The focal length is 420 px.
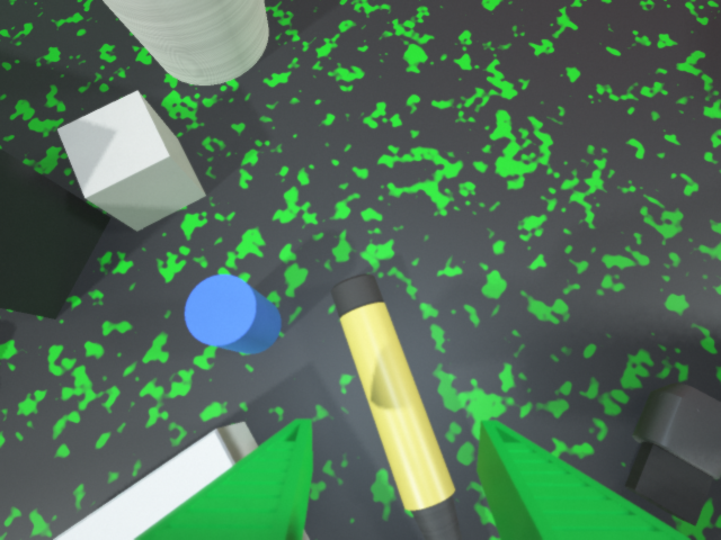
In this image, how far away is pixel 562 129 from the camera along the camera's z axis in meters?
0.186

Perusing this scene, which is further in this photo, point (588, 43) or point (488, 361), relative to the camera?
point (588, 43)

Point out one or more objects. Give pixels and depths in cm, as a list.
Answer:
- cube [130,162]: 15.4 cm
- marker [397,407]: 14.1 cm
- plug [677,450]: 13.6 cm
- cylinder [232,315]: 13.5 cm

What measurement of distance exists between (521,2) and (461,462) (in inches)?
8.38

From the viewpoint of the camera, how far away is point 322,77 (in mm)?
200

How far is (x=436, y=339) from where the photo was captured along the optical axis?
0.165 m

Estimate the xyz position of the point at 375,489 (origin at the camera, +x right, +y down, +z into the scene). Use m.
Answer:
(0.005, 0.079, 0.151)

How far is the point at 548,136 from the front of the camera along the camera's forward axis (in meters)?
0.186

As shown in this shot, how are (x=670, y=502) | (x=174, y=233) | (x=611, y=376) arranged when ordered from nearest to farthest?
(x=670, y=502), (x=611, y=376), (x=174, y=233)

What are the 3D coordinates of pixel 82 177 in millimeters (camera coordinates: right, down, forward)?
(-101, -34, 153)

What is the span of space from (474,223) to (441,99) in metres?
0.062

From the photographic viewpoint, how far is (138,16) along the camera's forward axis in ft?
0.523

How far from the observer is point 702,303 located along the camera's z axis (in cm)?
16.3

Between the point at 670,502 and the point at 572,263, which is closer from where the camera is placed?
the point at 670,502

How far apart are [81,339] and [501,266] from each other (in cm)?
17.4

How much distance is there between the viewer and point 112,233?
0.183 m

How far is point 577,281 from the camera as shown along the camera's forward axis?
0.168 metres

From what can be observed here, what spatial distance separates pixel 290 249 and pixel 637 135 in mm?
159
